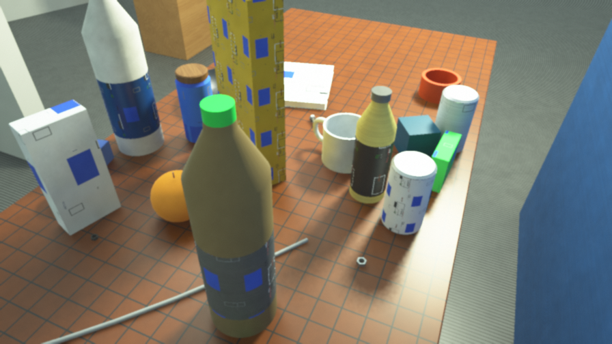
Question: Depth-wise, the spot at pixel <250, 238> or the box located at <444, 158>: which comes first?
Answer: the spot at pixel <250, 238>

Question: Does the can located at <408, 192> fall at a range of less than 24 centimetres from the camera?
Answer: no

Question: Depth to the spot at pixel <296, 58>, please. A rough figure will do.
Answer: 118 centimetres

Question: Which is further into the scene, the bottle located at <231, 221> or the spot at pixel <565, 256>?
Answer: the spot at pixel <565, 256>

Question: is the spot at pixel <147, 162> more distant from the lens than the spot at pixel <378, 134>
Answer: yes

Question: Please tell me the depth of the spot at pixel <610, 39> as seen from the camera. A rough figure will do.
Answer: 113 centimetres

Question: The bottle located at <231, 221> and the spot at pixel <378, 134>: distance? A rough figure will do.
Answer: 32 centimetres

